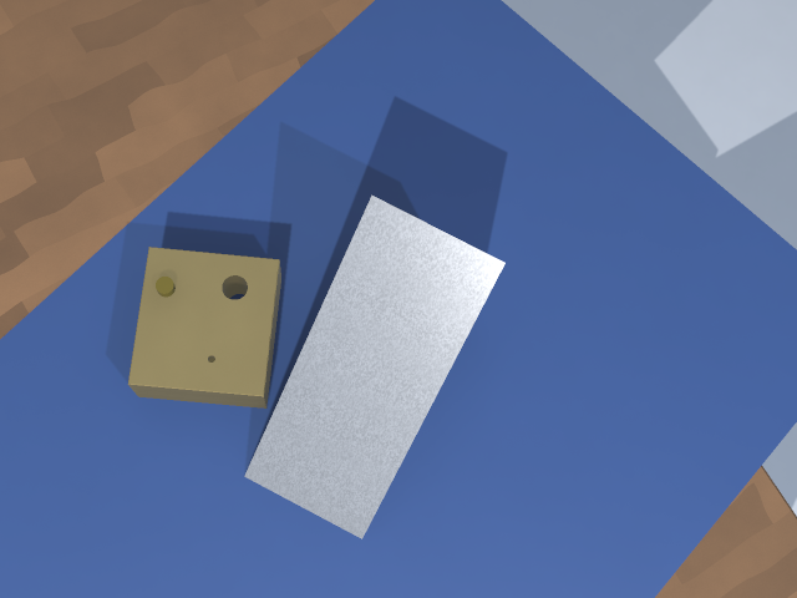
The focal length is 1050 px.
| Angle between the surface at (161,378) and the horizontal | 0° |
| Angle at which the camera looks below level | 73° |
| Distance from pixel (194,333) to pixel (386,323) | 11 cm |
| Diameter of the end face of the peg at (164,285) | 1 cm |
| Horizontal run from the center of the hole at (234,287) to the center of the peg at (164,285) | 4 cm |
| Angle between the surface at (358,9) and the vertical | 88° |
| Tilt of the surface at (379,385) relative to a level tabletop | 37° |
